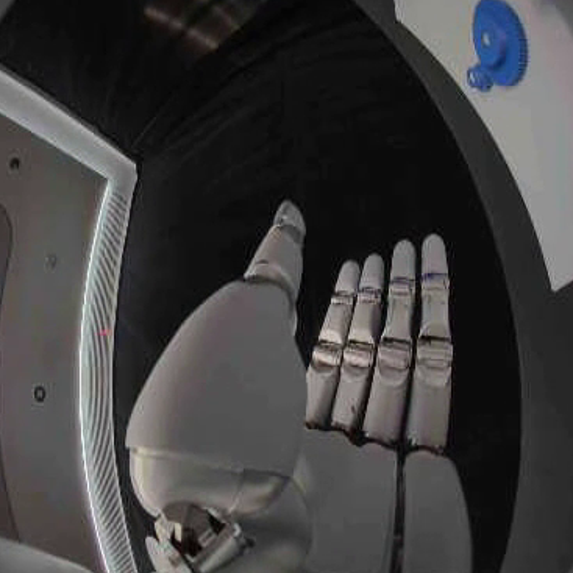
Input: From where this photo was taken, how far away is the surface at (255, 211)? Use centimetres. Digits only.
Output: 75.4
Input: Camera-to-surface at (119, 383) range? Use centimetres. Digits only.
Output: 97.8
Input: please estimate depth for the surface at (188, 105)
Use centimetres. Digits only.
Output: 108.7
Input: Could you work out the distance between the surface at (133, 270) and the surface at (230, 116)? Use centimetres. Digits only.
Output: 89.5
